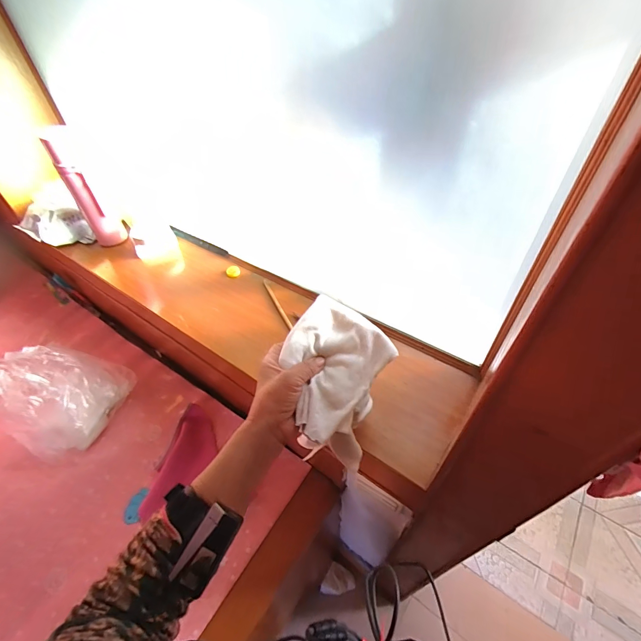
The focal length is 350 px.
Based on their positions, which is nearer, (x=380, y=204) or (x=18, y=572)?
(x=18, y=572)

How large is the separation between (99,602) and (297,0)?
2.150 meters

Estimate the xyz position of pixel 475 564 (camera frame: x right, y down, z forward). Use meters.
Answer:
(0.541, 0.859, 1.218)

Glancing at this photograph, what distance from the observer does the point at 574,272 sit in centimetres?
17.3

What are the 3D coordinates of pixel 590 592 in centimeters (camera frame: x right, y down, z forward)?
(90.5, 91.7, 117.4)

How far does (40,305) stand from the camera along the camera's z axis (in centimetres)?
106.6

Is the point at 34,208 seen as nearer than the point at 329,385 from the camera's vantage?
No

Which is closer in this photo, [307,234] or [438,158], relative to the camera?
[307,234]

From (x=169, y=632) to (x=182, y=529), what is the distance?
0.087 metres

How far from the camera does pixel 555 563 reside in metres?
1.225

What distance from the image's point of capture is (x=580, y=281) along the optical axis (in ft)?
0.573

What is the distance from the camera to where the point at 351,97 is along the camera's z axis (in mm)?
1461

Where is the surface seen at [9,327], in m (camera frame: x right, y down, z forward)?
(-0.945, 0.021, 1.027)

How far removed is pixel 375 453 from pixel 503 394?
0.909 feet

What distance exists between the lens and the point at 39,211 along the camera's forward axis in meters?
0.787

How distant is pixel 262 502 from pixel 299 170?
105.1 centimetres

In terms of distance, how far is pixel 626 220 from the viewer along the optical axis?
14.9 cm

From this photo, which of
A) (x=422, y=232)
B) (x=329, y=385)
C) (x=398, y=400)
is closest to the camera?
(x=329, y=385)

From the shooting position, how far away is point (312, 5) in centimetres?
171.5

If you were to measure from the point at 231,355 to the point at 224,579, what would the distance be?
1.237ft

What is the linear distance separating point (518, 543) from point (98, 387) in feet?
4.741

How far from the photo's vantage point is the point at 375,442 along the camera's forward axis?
19.56 inches

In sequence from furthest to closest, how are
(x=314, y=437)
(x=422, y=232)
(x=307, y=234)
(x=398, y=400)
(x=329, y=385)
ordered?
(x=422, y=232), (x=307, y=234), (x=398, y=400), (x=329, y=385), (x=314, y=437)
